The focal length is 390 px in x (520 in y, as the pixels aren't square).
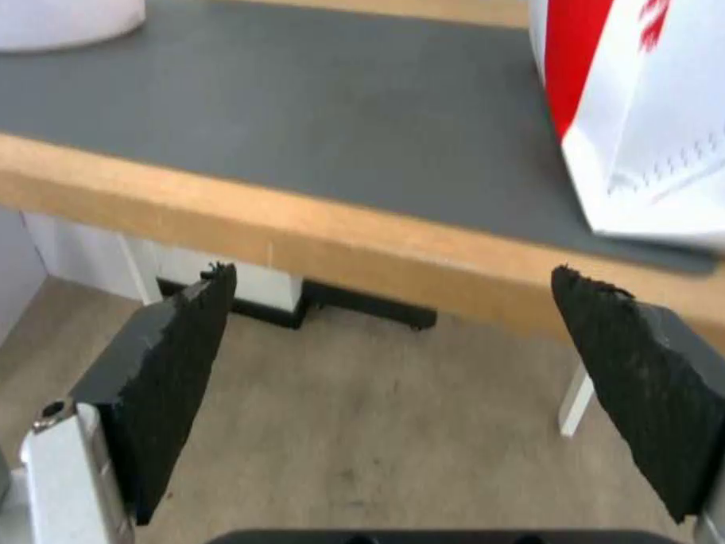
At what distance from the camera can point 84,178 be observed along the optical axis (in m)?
0.239

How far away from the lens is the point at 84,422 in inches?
2.69

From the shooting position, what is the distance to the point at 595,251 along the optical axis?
191 mm

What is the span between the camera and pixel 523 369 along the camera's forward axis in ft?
3.921

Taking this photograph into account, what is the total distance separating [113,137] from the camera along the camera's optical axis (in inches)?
10.85

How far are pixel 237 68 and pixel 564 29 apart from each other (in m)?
0.288

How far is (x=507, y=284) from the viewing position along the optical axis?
18.2cm

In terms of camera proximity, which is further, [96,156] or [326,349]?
[326,349]

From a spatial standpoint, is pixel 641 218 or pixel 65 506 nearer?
pixel 65 506

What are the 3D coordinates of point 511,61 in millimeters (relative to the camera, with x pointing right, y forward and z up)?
(160, 419, 169)

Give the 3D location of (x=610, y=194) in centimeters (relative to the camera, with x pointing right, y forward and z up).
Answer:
(12.3, 19.2, 2.9)

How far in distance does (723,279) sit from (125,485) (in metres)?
0.239

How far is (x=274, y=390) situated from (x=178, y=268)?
0.473 meters

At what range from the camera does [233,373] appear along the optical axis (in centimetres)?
116.5

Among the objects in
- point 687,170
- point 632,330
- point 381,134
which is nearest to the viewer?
point 632,330

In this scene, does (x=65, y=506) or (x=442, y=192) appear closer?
(x=65, y=506)

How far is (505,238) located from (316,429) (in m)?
0.942

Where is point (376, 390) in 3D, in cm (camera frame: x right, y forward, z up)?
(4.2, 113.9, -26.2)

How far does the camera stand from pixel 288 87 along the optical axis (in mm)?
353

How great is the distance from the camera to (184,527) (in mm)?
887

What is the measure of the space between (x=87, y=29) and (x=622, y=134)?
471mm

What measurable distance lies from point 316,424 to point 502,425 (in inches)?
20.29

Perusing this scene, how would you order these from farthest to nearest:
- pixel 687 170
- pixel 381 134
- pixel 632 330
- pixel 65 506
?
pixel 381 134, pixel 687 170, pixel 632 330, pixel 65 506
